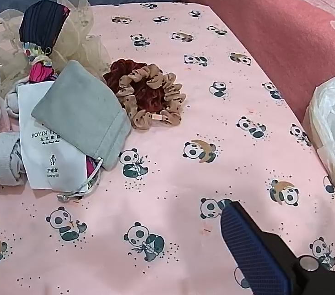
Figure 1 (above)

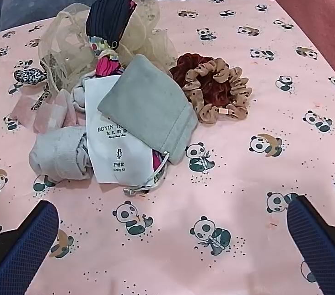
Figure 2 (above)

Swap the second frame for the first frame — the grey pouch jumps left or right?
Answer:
left
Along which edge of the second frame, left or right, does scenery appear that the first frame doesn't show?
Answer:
left
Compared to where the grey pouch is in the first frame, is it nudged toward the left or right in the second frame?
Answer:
right
